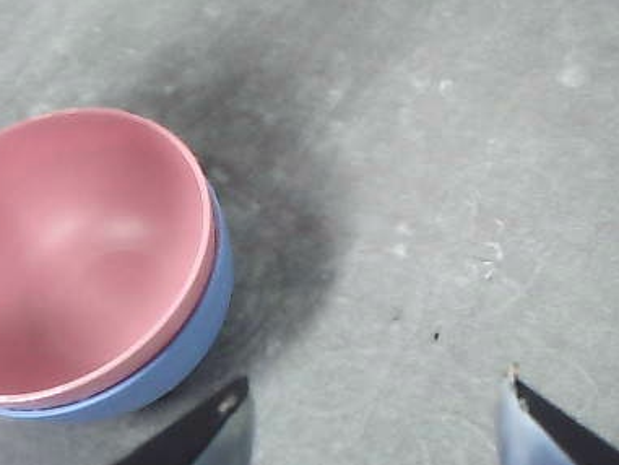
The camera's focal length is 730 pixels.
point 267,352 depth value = 39.1cm
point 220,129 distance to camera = 48.0cm
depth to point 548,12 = 46.5cm
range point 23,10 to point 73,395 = 38.5cm
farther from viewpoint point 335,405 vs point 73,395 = point 335,405
